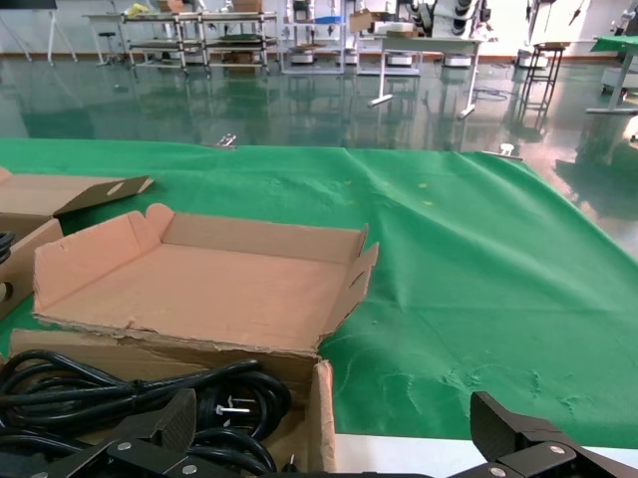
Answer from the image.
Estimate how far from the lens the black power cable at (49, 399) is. 9.6 inches
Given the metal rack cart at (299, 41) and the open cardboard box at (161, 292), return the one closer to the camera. the open cardboard box
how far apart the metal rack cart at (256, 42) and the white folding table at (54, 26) 110.2 inches
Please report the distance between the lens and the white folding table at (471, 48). 106.4 inches
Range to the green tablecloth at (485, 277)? 15.4 inches
